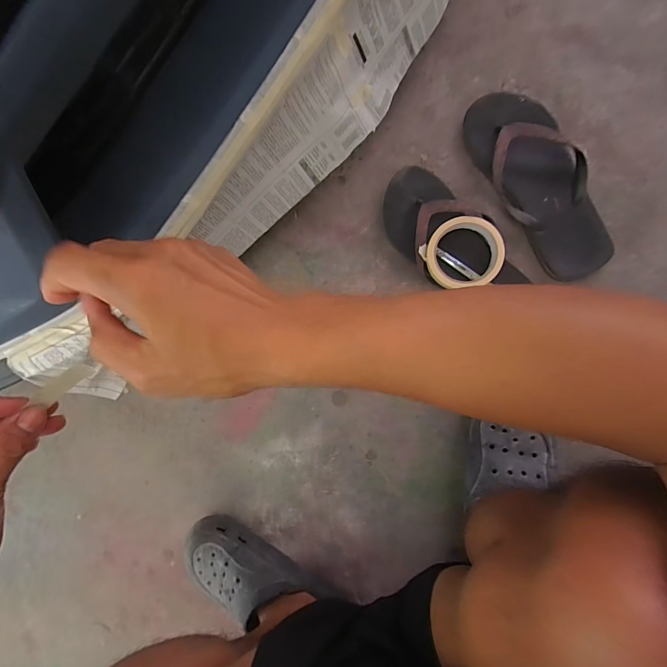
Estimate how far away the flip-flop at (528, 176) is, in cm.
49.0
